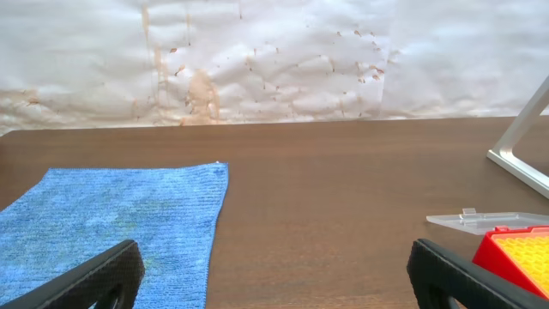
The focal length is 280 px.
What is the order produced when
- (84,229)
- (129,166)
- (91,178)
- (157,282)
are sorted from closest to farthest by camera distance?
(157,282) < (84,229) < (91,178) < (129,166)

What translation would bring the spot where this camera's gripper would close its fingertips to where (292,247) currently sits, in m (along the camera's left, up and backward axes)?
(-0.028, -0.069, -0.220)

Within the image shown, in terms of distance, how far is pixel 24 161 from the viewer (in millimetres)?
486

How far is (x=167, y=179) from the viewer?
16.95 inches

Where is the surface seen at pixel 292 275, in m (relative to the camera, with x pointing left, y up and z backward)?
(-0.024, -0.123, -0.284)

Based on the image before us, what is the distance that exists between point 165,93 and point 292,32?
0.290 meters

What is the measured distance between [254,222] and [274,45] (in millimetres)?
366

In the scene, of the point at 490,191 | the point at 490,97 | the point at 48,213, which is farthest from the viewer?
the point at 490,97

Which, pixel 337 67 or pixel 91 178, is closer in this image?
pixel 91 178

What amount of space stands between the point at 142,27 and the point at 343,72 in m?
0.406

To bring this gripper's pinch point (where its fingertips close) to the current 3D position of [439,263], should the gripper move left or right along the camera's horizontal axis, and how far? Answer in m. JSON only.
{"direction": "right", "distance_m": 0.047}

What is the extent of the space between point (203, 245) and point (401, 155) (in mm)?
370

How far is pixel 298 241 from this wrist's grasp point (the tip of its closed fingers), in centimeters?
23.9

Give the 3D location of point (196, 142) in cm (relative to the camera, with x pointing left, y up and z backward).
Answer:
(14.1, 2.7, -54.7)

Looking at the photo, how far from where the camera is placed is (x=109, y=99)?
585 millimetres

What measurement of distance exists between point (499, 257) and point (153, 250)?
343mm

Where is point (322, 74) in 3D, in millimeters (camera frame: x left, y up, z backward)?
(-114, 171, -583)

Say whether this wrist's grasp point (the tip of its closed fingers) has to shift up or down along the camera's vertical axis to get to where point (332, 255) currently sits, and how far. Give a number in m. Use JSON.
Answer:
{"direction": "down", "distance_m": 0.075}

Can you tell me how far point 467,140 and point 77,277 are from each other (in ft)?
2.110

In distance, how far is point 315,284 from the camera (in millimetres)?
275

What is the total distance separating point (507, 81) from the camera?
1.992 ft

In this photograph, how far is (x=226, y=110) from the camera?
0.611 metres

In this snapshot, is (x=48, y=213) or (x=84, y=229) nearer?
(x=84, y=229)

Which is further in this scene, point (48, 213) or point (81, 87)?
point (81, 87)

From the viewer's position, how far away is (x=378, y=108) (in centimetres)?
62.2

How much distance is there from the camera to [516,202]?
379 mm

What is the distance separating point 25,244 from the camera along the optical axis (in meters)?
0.321
